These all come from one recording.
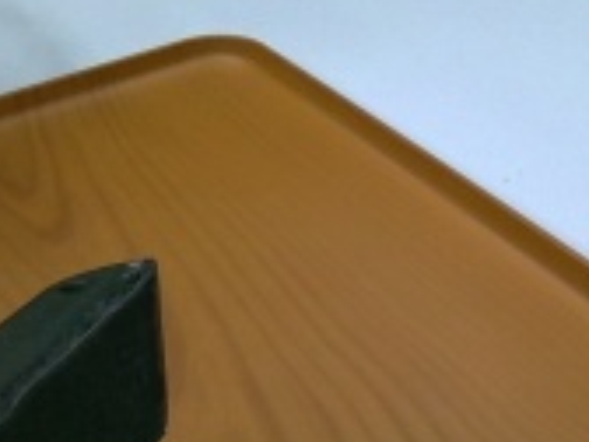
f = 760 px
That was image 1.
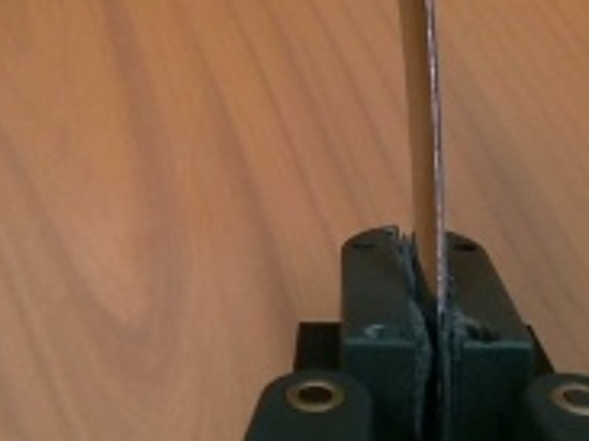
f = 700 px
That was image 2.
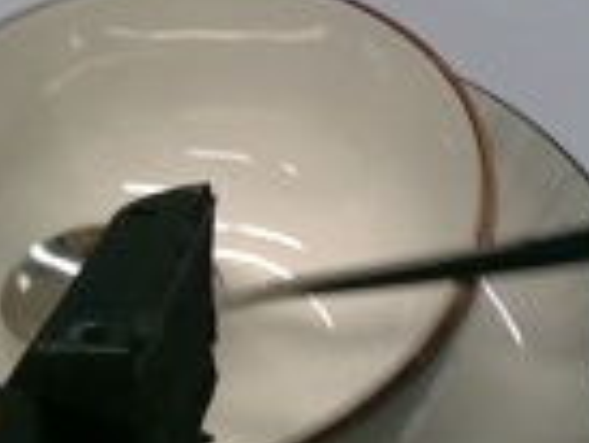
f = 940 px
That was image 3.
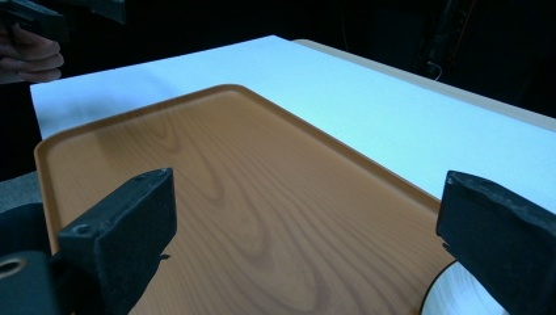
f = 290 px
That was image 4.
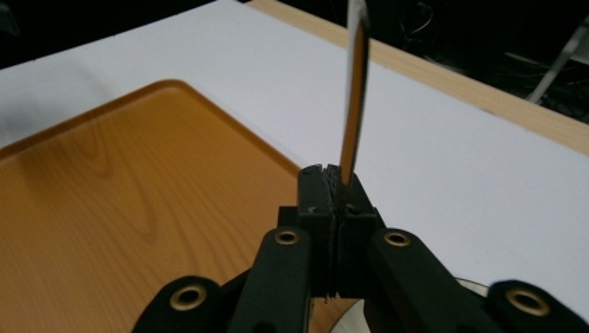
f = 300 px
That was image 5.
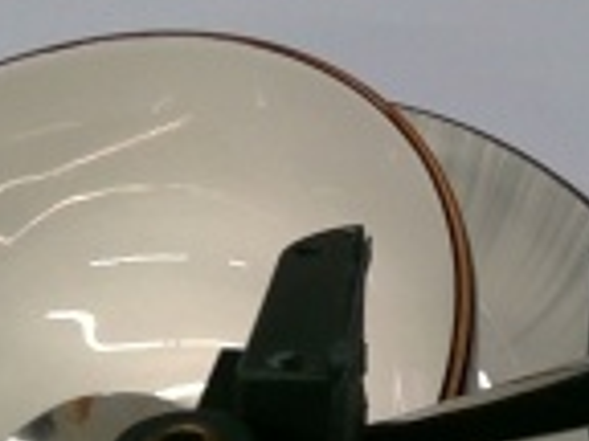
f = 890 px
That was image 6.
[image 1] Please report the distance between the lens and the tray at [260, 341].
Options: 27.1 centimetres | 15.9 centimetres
27.1 centimetres
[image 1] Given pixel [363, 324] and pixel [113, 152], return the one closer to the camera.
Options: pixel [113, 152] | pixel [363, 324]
pixel [363, 324]
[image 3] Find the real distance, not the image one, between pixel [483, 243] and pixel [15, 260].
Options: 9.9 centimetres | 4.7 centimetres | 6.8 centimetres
9.9 centimetres
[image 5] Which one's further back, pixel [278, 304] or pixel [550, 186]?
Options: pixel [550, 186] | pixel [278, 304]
pixel [550, 186]
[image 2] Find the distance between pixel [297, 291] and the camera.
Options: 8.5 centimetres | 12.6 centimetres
12.6 centimetres
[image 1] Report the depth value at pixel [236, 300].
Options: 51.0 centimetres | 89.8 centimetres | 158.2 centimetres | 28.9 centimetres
28.9 centimetres
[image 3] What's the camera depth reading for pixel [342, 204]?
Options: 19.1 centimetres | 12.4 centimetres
19.1 centimetres
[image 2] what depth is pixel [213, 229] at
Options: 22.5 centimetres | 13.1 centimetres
13.1 centimetres
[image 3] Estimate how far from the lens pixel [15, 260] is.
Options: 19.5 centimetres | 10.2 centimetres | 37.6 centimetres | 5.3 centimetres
19.5 centimetres
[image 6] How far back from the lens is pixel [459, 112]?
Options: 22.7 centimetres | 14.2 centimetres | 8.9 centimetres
22.7 centimetres
